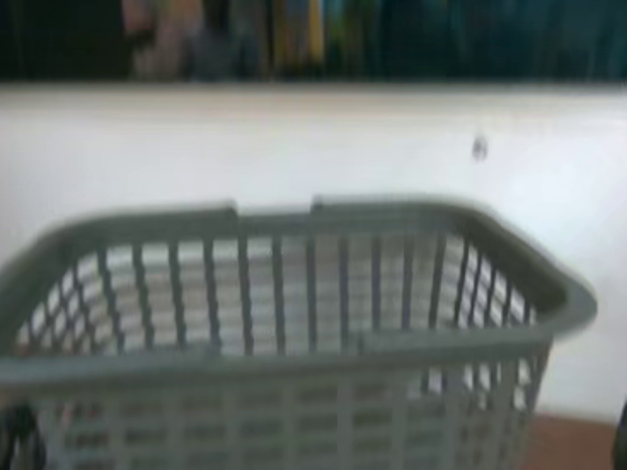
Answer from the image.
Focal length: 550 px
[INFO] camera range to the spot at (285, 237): 59.8 cm
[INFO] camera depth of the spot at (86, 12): 73.5 cm
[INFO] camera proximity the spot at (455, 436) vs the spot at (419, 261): the spot at (455, 436)
